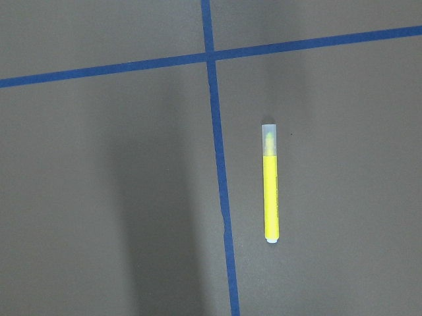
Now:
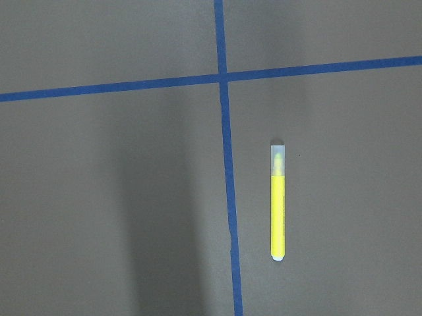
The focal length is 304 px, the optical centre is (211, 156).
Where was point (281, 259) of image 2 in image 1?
[275, 241]
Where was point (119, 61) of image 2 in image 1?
[102, 43]
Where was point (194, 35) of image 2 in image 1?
[179, 12]
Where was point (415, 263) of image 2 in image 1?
[414, 241]
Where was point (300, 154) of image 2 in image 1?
[292, 133]
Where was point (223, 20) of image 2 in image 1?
out of view
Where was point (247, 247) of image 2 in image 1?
[241, 231]
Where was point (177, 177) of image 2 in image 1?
[166, 161]
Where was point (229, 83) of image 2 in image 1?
[216, 62]
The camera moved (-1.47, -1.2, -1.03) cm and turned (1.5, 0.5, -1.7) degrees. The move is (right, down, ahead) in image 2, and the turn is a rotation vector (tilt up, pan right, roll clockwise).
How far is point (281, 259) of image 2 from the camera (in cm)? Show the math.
Match in image 1: (275, 241)
Lens distortion: small
Without the rotation = (275, 241) rotated by (-1.5, -0.5, 1.7) degrees = (270, 251)
Disparity in x = 270 - 281 = -11 px
Pixels from centre = 270 - 211 = 59 px
Depth = (focal length · move right - pixels from centre · move ahead) / disparity = (304 · (-1.47) - 59 · (-1.03)) / (-11) = (-446.88 - (-60.77)) / (-11) = -386.11 / (-11) = 35.1 cm
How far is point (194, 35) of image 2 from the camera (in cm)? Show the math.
Match in image 1: (179, 12)
Lens distortion: small
Without the rotation = (179, 12) rotated by (-1.5, -0.5, 1.7) degrees = (181, 21)
Disparity in y = 21 - 35 = -14 px
Pixels from centre = 21 - 156 = -135 px
Depth = (focal length · move down - pixels from centre · move ahead) / disparity = (304 · (-1.2) - (-135) · (-1.03)) / (-14) = (-364.8 - 139.05) / (-14) = -503.85 / (-14) = 36.0 cm
